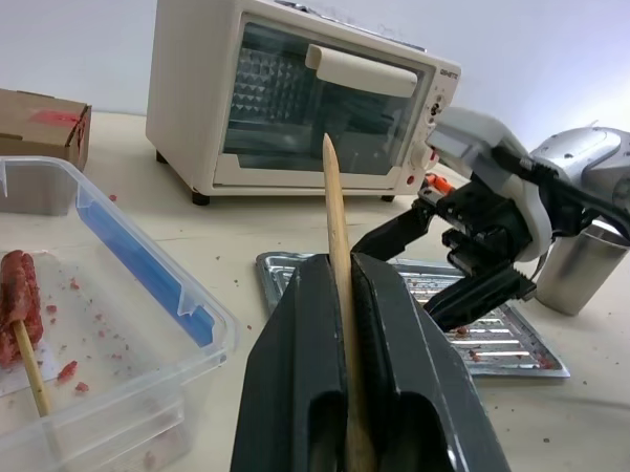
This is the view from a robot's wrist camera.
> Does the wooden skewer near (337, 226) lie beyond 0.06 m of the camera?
Yes.
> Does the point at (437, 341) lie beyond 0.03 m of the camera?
Yes.
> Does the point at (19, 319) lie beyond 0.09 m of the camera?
Yes.
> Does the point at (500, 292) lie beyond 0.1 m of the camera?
Yes.
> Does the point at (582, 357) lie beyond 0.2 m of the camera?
Yes.
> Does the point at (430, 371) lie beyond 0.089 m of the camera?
No.
